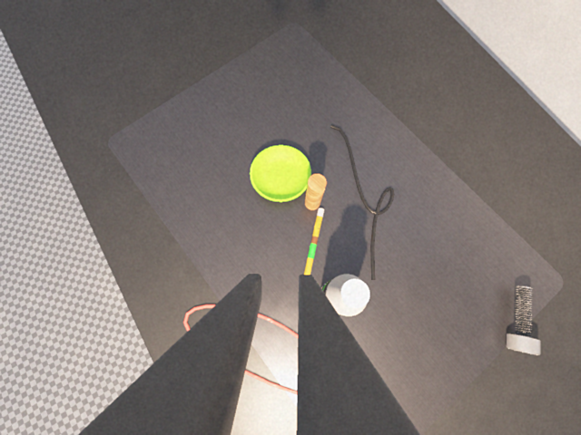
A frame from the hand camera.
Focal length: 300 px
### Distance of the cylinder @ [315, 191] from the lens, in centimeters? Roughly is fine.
42 centimeters.

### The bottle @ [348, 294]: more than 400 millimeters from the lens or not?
Nope.

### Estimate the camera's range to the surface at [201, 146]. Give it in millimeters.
527 millimeters.

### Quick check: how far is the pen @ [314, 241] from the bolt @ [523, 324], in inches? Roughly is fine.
12 inches.

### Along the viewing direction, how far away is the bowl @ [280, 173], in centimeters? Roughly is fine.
51 centimeters.

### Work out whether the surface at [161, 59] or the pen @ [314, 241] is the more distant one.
The surface at [161, 59].

